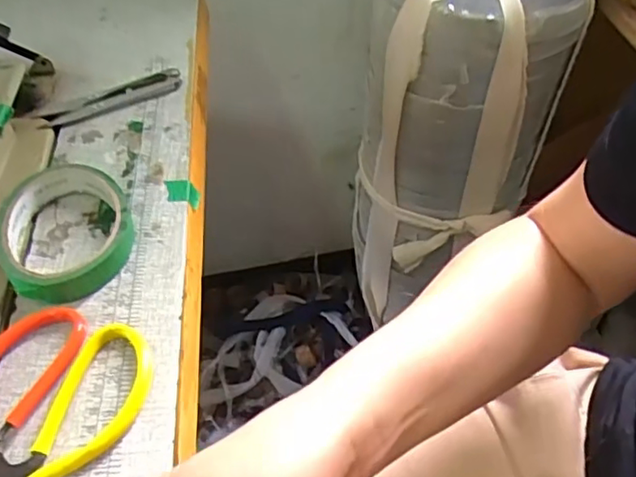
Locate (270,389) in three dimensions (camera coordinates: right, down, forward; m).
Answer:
(-0.077, 0.245, 0.988)

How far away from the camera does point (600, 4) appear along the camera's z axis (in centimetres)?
57.8

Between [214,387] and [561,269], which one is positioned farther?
[214,387]

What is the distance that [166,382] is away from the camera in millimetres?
338

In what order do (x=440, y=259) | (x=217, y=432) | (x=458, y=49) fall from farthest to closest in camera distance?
(x=217, y=432) → (x=440, y=259) → (x=458, y=49)

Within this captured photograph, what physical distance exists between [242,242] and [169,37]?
0.59m

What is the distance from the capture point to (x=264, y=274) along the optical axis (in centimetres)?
115.8

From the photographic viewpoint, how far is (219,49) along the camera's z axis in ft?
2.49

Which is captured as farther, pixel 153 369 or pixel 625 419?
pixel 625 419

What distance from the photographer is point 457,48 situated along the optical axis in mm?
561

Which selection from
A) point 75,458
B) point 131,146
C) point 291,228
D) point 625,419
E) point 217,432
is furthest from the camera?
point 291,228

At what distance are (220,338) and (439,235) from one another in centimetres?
44.3

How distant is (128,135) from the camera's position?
461mm

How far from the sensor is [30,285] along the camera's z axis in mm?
352

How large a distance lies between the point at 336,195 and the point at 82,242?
699mm

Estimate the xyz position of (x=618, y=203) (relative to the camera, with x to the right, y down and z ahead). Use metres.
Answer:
(0.146, -0.017, 0.299)

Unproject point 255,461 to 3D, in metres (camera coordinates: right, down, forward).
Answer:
(-0.023, 0.083, 0.226)

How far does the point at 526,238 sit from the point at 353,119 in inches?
22.78

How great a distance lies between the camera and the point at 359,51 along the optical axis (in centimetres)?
99.7

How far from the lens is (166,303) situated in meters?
0.37

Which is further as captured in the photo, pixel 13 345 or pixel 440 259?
pixel 440 259

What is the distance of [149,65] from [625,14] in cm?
42.7

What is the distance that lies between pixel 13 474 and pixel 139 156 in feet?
0.76
